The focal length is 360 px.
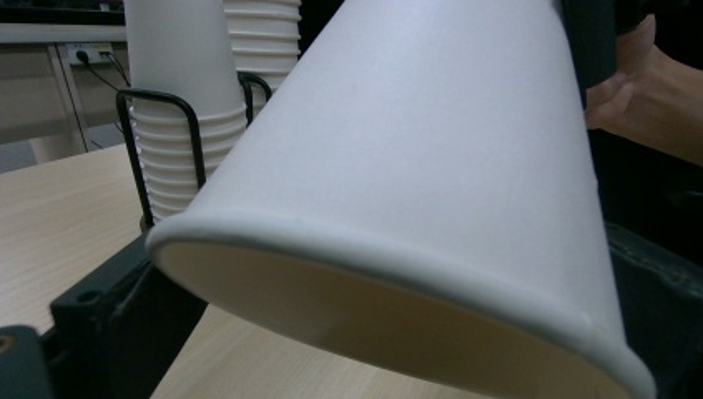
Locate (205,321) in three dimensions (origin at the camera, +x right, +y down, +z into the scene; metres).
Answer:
(-0.096, 0.080, 0.235)

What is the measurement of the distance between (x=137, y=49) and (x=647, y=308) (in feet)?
0.971

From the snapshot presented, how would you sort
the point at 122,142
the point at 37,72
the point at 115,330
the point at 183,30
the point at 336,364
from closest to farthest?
the point at 115,330
the point at 336,364
the point at 183,30
the point at 37,72
the point at 122,142

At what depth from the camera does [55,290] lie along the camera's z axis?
0.252 m

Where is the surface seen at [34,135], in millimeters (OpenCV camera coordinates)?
(-1239, -250, 1395)

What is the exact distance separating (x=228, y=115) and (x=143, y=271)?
22.4 cm

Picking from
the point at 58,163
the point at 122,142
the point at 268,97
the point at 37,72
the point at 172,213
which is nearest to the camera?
the point at 172,213

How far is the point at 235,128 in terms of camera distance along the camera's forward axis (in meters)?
0.282

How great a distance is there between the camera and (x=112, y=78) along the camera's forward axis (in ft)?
4.658

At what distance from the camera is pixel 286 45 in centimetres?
32.9

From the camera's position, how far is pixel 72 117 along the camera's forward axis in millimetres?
1402

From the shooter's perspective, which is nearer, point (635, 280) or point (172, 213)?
point (635, 280)

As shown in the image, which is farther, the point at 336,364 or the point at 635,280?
the point at 336,364

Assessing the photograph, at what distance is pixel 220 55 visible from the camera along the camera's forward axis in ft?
0.855

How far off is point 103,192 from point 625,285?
44.6 cm

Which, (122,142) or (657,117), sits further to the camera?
(122,142)

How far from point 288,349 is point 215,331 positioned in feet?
0.162

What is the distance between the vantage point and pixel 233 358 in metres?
0.212

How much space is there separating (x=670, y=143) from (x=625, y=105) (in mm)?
56

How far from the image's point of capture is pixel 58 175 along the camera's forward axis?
1.345ft

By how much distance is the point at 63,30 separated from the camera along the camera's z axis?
4.137ft

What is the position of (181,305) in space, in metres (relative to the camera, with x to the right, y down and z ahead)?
(-0.037, 0.023, 0.078)

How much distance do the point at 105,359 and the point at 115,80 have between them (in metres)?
1.714
